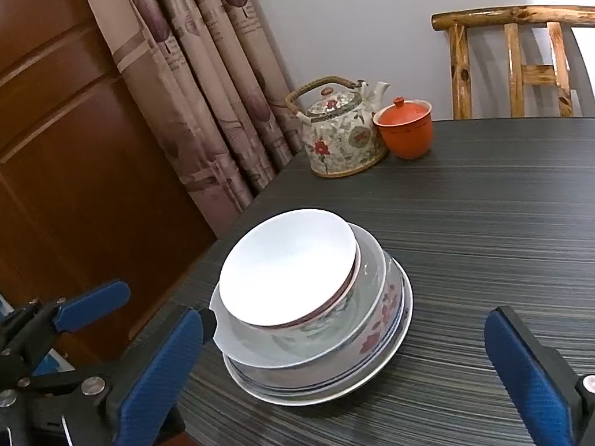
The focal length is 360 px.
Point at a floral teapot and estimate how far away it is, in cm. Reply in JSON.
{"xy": [342, 138], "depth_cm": 51.8}
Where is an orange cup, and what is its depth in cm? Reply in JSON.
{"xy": [406, 127], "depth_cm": 48.3}
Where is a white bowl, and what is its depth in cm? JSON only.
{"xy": [294, 260], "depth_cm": 27.2}
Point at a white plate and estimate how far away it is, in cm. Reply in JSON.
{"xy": [355, 381], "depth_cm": 23.7}
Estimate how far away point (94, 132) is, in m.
0.756
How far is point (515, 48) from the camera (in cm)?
57.6
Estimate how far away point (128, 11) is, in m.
0.632
